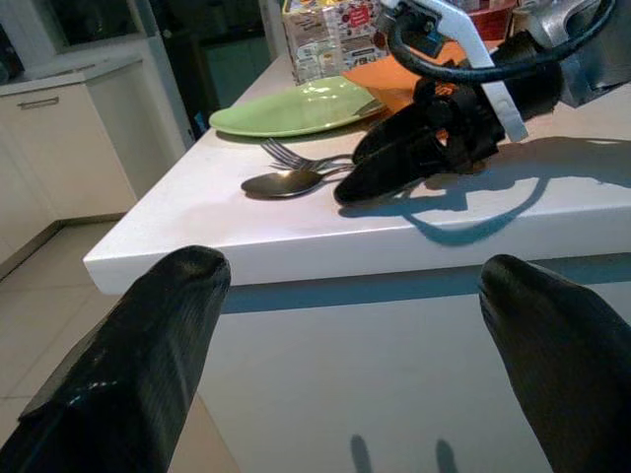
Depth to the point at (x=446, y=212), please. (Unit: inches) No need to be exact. 10 inches
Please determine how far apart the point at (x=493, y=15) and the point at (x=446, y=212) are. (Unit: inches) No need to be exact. 13 inches
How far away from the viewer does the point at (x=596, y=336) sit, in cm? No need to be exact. 6 centimetres
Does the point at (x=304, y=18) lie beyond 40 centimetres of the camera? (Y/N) Y
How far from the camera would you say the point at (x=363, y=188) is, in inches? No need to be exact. 10 inches
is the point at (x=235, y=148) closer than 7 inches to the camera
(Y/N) N
